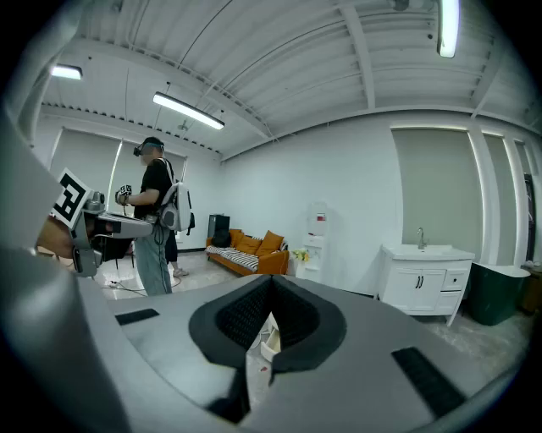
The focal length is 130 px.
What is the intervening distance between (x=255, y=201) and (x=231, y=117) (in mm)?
1749

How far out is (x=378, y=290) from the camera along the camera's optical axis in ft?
3.873

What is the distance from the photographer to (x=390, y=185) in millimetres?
1296

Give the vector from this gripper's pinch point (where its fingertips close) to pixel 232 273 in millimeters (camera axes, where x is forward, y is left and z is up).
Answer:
(2023, 706, -1048)

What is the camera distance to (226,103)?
1.595m

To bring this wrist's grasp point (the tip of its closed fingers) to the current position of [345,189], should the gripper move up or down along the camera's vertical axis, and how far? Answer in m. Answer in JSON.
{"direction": "up", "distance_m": 0.372}

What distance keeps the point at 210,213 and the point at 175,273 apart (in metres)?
2.045

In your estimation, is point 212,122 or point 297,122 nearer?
point 212,122

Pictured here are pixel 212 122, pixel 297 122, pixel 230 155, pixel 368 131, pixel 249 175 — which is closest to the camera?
pixel 368 131

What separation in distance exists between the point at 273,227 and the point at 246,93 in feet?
7.524

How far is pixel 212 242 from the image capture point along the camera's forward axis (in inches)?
100.01

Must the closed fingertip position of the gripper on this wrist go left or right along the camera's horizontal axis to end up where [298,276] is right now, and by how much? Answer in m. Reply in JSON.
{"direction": "right", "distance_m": 0.265}

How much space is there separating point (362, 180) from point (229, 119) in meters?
2.527

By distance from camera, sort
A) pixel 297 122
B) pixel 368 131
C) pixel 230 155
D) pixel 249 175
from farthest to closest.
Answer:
pixel 230 155
pixel 249 175
pixel 297 122
pixel 368 131

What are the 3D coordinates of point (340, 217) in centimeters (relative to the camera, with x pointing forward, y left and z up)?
(168.9, -95.4, -7.6)

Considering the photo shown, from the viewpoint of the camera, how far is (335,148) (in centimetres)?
177.4

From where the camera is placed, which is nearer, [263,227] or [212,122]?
[212,122]

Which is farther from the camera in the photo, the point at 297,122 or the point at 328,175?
the point at 297,122

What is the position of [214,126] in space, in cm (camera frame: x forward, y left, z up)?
(183.4, 97.1, 145.6)

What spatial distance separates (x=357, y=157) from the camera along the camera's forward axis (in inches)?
61.88

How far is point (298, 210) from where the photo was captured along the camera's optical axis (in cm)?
209.5

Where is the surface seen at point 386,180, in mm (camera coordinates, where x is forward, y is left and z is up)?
(1331, -1494, 417)

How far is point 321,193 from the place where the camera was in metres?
1.883

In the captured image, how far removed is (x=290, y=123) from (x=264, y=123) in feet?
1.605

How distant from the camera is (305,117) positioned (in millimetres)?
1958

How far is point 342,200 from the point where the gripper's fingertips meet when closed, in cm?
188.3

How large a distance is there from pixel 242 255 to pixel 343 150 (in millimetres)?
2354
